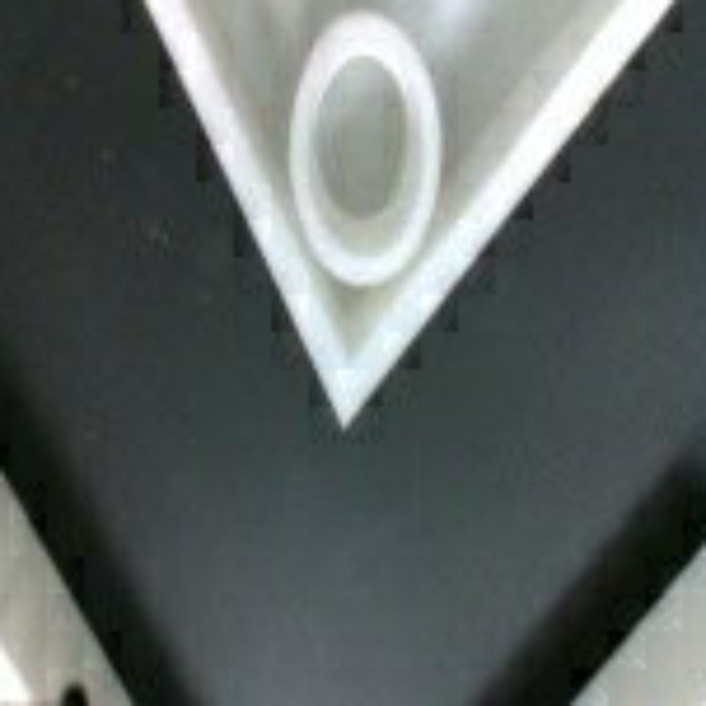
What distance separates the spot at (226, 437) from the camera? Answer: 7.7 in.
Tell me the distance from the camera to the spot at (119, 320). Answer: 7.4 in.
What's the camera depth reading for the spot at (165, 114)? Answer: 7.1 in.
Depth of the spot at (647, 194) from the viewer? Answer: 7.5 in.
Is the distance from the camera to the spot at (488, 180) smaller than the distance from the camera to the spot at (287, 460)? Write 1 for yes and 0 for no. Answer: 1
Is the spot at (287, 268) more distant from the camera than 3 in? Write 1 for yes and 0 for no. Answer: 1
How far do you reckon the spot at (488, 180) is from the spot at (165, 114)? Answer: 3.1 in.
